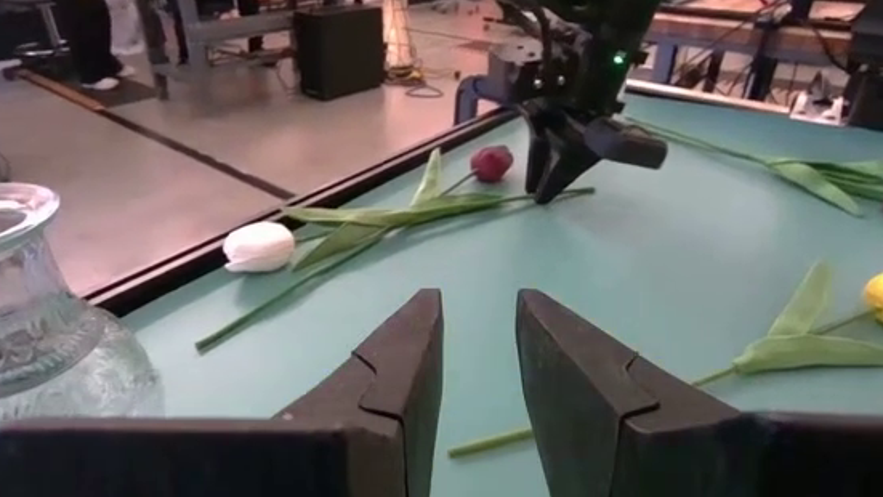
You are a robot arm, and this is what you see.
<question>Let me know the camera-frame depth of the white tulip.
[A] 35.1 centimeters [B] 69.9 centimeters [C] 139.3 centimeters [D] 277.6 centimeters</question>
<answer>[A] 35.1 centimeters</answer>
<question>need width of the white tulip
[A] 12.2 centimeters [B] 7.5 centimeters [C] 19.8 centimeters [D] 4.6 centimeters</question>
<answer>[D] 4.6 centimeters</answer>
